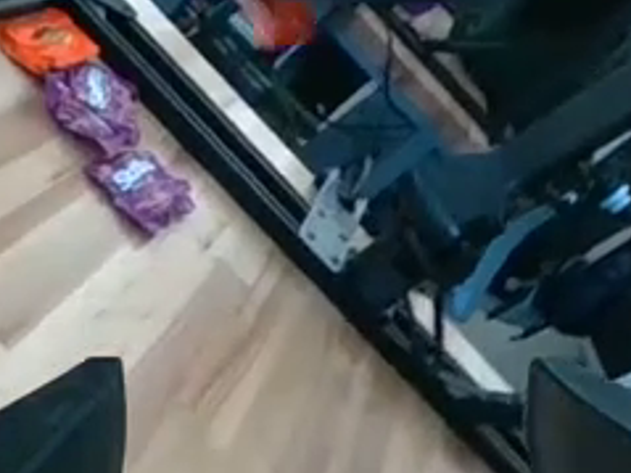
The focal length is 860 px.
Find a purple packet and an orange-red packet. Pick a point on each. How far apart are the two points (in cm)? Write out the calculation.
Purple packet: at (91, 99), depth: about 66.0 cm
Orange-red packet: at (46, 43), depth: about 65.2 cm
Offset across the image: about 5.3 cm
Depth offset = 66.0 - 65.2 = 0.8 cm
Distance = sqrt(offset across the image^2 + depth offset^2) = sqrt(5.3^2 + 0.8^2) = 5.4 cm
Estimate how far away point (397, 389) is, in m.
0.742
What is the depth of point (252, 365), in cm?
60.4
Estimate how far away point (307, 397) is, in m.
0.632
